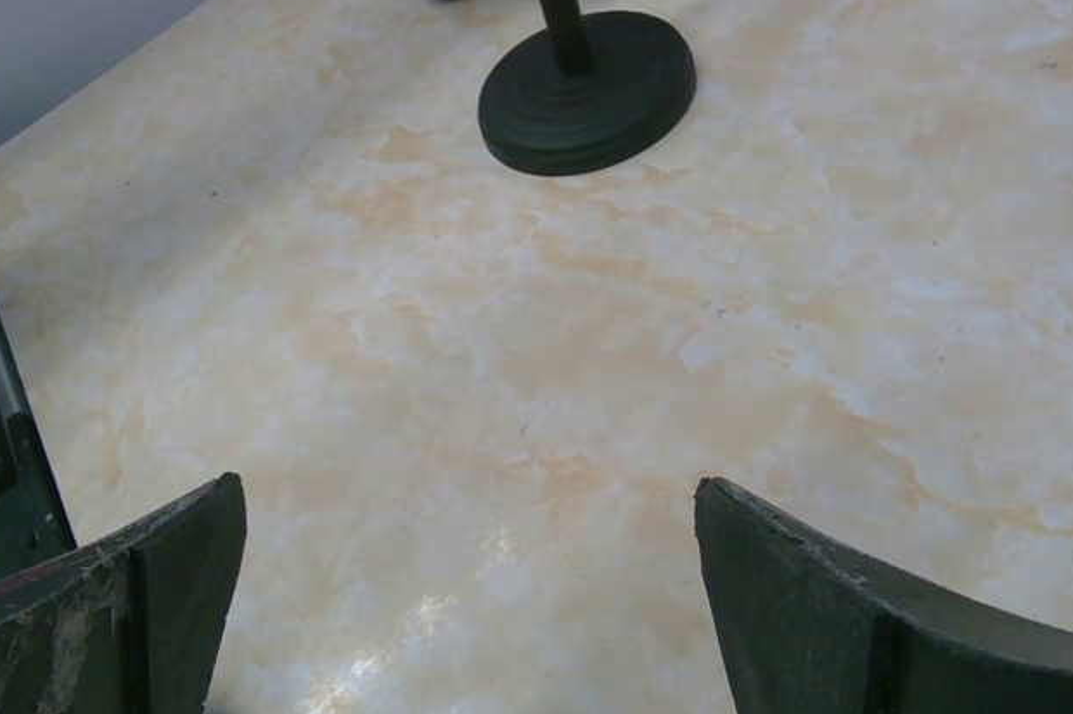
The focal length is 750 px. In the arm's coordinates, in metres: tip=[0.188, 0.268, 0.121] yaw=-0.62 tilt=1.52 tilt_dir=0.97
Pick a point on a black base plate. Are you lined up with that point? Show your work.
Black base plate: at (563, 123)
Going straight down, the gripper lands at: (583, 661)
Error right in the image ≈ 0.015 m (measured in the arm's xy plane; from this camera angle, the point appears left of the landing spot)
Error up in the image ≈ 0.241 m
Image right, in the arm's axes = (cos(yaw), sin(yaw)) = (cos(-0.62), sin(-0.62)) = (0.814, -0.581)
Image up, in the arm's axes = (-sin(yaw), cos(yaw)) = (0.581, 0.814)
Move = error right · image right + error up · image up = 0.015 · (0.814, -0.581) + 0.241 · (0.581, 0.814) = (0.152, 0.187) m
Target = tip + move = (0.188, 0.268) + (0.152, 0.187) = (0.340, 0.455) m
Length of the move = √(0.152² + 0.187²) = 0.241 m
Lined up (within 0.02 m)? 0.241 ≥ 0.02, so no
